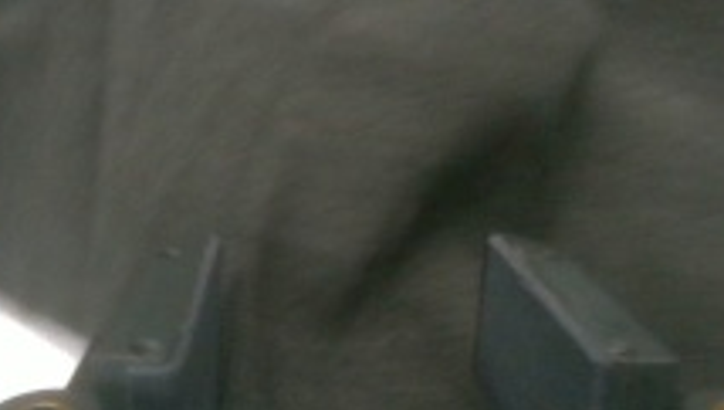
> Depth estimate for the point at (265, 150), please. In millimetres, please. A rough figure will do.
158 millimeters
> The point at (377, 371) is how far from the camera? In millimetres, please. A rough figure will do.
150 millimeters
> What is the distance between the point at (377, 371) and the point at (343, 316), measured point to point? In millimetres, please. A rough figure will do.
14 millimeters
